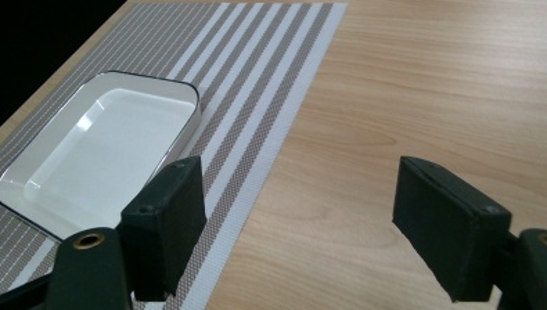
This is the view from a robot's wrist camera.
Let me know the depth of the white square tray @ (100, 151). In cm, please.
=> 26.8
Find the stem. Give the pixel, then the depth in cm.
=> no stem visible
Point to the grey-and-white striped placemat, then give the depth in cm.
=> (259, 75), 26.7 centimetres
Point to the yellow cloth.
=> not in frame
